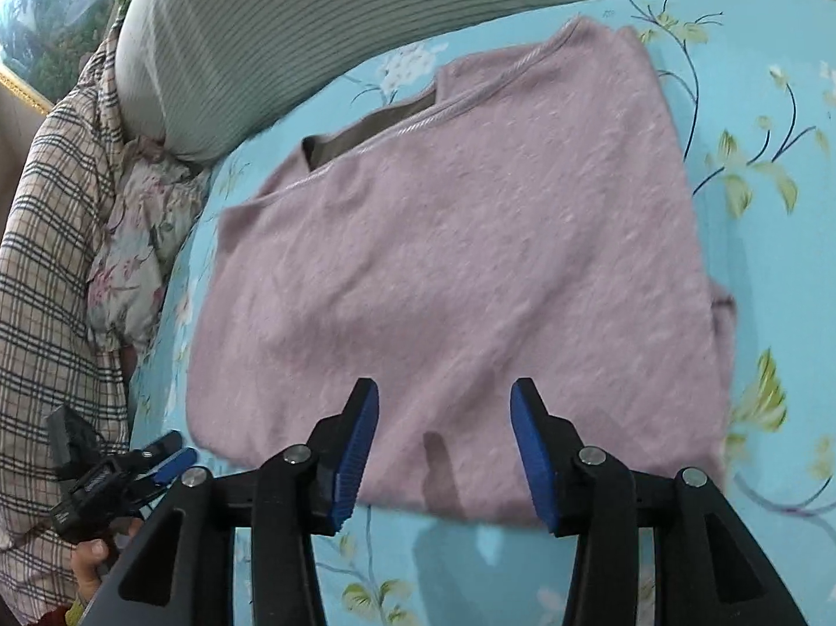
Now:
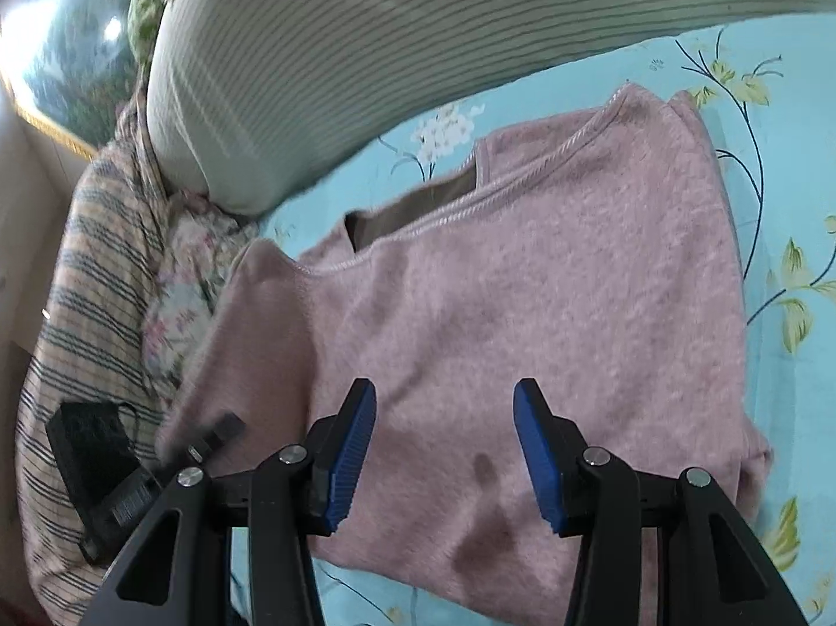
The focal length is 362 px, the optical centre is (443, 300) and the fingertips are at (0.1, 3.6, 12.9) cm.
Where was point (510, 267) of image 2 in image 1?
[465, 160]
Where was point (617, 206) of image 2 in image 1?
[566, 107]
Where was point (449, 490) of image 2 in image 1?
[401, 381]
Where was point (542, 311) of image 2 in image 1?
[496, 193]
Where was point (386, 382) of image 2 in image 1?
[337, 274]
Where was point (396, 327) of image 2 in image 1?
[349, 224]
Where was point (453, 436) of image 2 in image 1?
[405, 315]
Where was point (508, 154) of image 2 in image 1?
[467, 77]
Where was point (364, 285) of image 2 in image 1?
[319, 195]
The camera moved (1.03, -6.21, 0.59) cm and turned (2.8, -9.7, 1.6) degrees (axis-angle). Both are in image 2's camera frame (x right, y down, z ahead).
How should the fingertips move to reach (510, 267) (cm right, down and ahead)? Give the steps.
Same point in image 1: (465, 160)
Lens distortion: too large to triangulate
Depth ≈ 19.4 cm
Right of the camera = (x − centre x) × depth / focal length = (510 − 443) × 19.4 / 362 = 3.6 cm
Down from the camera = (y − centre y) × depth / focal length = (267 − 300) × 19.4 / 362 = -1.8 cm
From the fingertips = (right, down, depth) − fingertips = (3.6, -1.8, 19.4) − (0.1, 3.6, 12.9) = (3.5, -5.4, 6.5) cm
Between the fingers? no
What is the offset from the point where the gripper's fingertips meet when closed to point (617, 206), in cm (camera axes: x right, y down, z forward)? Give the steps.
Same point in image 1: (566, 107)
Lens distortion: too large to triangulate
Depth ≈ 15.9 cm
Right of the camera ≈ 8.6 cm
Down from the camera ≈ -4.6 cm
From the fingertips = (right, down, depth) − fingertips = (8.6, -4.6, 15.9) − (0.1, 3.6, 12.9) = (8.5, -8.2, 3.0) cm
Between the fingers? no
